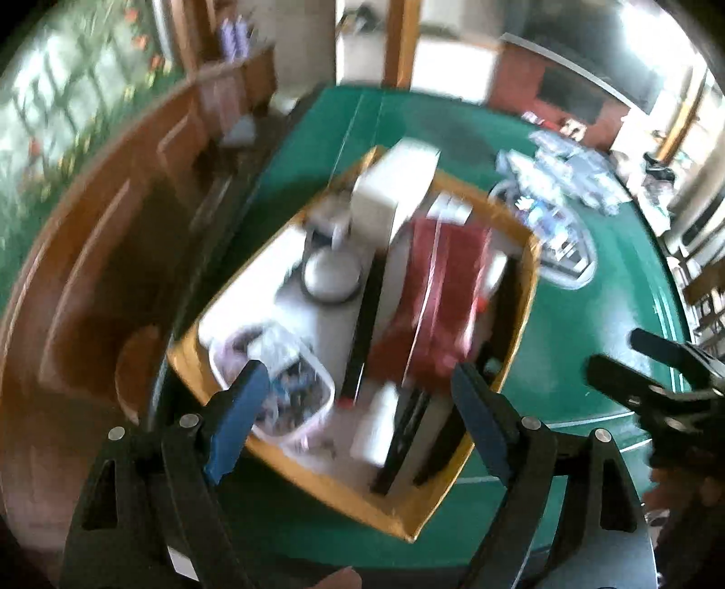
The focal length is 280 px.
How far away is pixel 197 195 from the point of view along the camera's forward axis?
1.07 meters

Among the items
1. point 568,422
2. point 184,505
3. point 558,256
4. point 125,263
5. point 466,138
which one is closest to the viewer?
point 184,505

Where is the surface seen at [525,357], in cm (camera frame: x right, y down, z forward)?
(16.2, 5.9, 23.3)

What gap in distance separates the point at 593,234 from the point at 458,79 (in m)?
1.40

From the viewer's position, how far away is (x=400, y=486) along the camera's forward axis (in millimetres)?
172

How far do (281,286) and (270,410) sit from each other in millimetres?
110

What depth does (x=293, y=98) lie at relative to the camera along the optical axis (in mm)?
1110

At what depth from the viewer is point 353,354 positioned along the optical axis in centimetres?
21.6

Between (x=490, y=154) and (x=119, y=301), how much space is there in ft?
3.62

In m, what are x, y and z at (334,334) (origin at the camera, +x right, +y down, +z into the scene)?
(-0.021, 0.031, 0.231)

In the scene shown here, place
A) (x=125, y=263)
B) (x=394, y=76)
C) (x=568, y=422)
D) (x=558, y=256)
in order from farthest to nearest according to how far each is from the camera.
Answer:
1. (x=394, y=76)
2. (x=125, y=263)
3. (x=558, y=256)
4. (x=568, y=422)

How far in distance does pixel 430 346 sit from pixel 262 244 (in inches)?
7.88

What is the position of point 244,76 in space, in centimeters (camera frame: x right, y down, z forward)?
(-54.6, -105.0, 92.8)

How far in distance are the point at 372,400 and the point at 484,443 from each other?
139 mm

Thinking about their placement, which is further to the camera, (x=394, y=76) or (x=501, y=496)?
(x=394, y=76)

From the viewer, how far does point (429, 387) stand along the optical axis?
0.668 feet

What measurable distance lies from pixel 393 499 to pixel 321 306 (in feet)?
0.56

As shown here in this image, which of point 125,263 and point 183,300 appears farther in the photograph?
point 125,263

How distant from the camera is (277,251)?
0.750 ft

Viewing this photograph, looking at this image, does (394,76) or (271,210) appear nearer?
(271,210)

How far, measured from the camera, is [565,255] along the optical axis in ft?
0.98

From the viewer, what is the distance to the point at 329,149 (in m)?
0.37

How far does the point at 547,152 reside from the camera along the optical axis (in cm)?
43.4
